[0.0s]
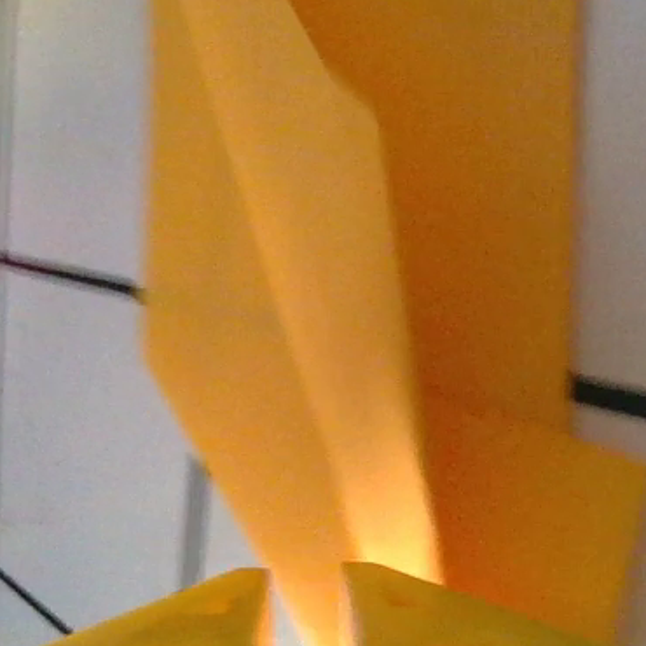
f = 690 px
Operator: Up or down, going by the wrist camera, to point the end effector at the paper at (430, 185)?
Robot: Needs to go up.
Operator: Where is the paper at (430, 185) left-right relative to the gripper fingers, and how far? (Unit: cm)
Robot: Estimate: 2.0 centimetres right.
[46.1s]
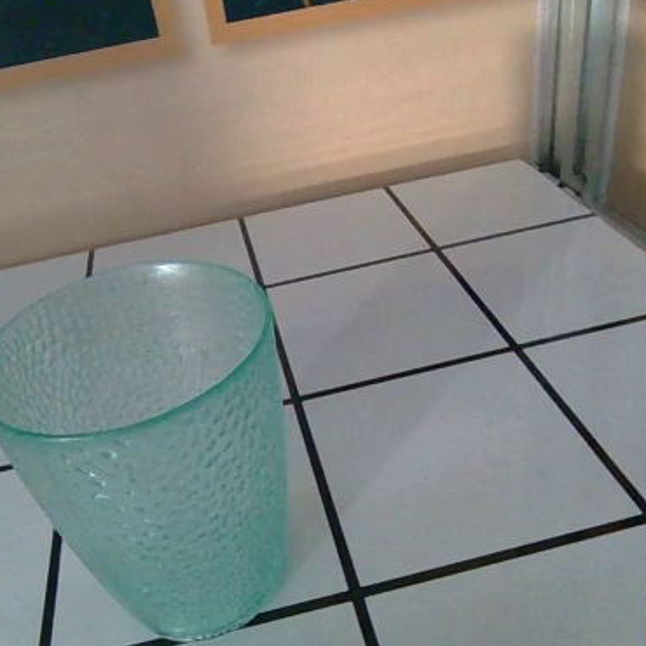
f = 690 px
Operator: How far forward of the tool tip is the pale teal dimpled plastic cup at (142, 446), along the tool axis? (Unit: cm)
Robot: 5.6 centimetres forward.
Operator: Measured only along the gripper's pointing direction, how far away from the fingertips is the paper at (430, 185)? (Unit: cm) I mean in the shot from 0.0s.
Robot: 4.2 centimetres more.
